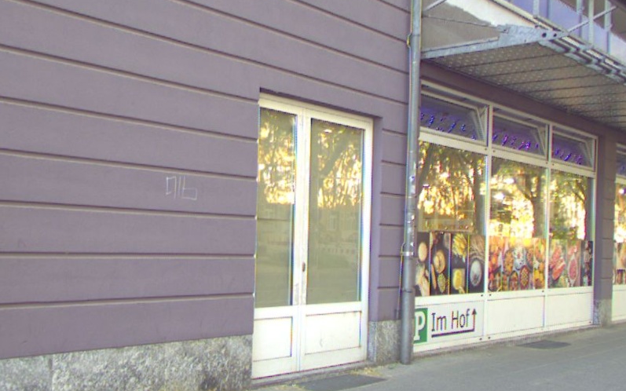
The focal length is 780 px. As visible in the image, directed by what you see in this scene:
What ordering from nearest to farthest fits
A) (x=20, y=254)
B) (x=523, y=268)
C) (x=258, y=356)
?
(x=20, y=254)
(x=258, y=356)
(x=523, y=268)

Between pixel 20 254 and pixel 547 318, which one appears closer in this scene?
pixel 20 254

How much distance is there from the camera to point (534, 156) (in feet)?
37.9

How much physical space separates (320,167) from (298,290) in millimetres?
1159

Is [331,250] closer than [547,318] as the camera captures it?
Yes

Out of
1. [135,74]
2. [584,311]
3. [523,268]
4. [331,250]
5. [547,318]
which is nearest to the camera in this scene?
[135,74]

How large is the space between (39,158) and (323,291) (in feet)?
11.5

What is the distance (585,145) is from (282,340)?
8.51 meters

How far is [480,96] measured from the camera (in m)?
10.6

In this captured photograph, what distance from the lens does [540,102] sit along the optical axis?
1136 centimetres

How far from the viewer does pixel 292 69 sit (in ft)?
22.8

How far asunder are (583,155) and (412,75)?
617 cm

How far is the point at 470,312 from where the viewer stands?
995 centimetres

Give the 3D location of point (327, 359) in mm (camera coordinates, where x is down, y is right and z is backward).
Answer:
(1519, 121, -7562)

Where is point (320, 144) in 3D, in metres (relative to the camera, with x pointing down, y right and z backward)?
(-0.47, 0.05, -7.61)

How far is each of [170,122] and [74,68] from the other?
3.11ft

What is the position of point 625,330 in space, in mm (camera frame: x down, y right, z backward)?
(1980, 4611, -12766)

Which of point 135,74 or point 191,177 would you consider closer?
point 135,74

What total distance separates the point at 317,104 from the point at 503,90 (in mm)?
3759

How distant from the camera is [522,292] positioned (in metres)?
11.2

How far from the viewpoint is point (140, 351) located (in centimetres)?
550

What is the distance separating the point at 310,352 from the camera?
24.2 ft

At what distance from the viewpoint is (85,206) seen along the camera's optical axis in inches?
201
